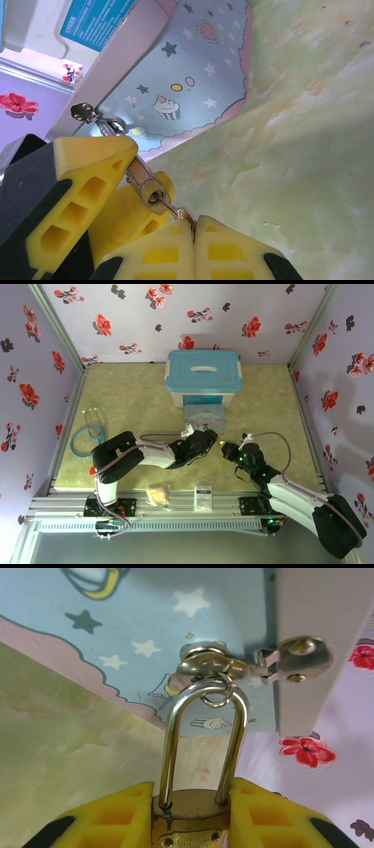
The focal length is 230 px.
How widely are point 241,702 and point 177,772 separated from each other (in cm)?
19.4

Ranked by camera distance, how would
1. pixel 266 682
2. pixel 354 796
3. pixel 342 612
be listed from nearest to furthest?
pixel 342 612, pixel 266 682, pixel 354 796

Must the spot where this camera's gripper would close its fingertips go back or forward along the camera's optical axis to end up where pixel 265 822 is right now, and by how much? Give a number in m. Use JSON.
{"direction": "back", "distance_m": 0.025}

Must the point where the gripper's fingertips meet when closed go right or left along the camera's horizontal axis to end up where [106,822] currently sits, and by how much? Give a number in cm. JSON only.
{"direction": "left", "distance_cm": 2.6}

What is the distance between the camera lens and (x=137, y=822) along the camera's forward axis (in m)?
0.06

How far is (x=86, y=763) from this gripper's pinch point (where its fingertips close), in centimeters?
6.9

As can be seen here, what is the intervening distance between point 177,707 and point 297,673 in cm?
3.1

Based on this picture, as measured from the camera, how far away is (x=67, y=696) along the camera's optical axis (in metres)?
0.11

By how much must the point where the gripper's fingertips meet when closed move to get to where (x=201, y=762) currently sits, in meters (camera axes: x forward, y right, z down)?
(0.209, 0.018, 0.043)

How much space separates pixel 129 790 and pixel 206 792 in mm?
28

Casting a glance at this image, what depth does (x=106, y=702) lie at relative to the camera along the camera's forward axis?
0.14m

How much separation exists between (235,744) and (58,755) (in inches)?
3.62

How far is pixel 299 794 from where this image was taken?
1.689 feet

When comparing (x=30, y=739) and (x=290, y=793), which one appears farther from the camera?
(x=290, y=793)

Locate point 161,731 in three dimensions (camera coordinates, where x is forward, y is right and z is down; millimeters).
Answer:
(199, -22, 21)

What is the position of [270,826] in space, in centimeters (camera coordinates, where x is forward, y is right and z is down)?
(6.0, 2.2, 3.1)

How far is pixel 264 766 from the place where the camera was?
1.839ft

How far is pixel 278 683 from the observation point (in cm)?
6.3

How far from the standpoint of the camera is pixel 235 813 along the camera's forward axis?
0.07 m

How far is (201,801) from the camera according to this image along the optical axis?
0.08 m

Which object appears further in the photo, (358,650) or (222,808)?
(358,650)

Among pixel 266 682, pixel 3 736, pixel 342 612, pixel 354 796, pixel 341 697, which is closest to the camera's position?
pixel 342 612

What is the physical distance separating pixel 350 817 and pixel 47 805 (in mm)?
570

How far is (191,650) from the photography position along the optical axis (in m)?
0.06

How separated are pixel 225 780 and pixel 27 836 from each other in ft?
0.33

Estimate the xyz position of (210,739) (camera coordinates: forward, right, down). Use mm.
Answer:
(317, 33, 43)
